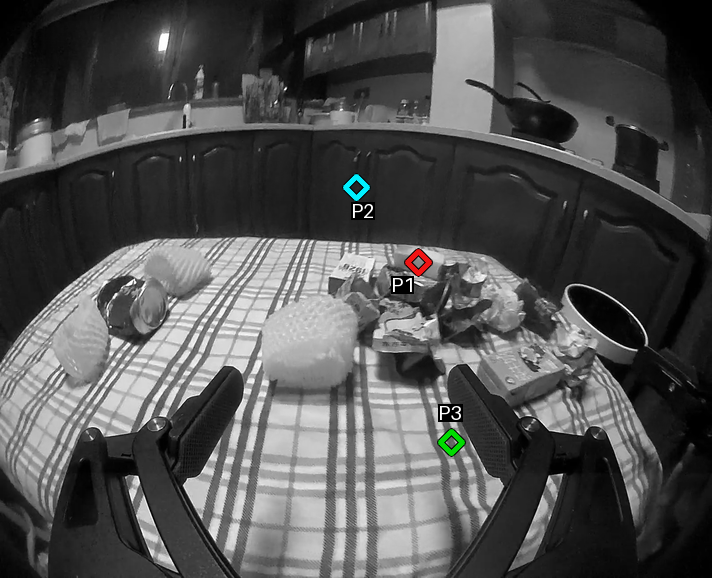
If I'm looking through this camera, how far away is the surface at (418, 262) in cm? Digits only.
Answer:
41.7
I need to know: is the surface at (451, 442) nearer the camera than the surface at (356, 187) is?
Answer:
Yes
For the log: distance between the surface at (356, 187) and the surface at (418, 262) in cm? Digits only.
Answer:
96.4
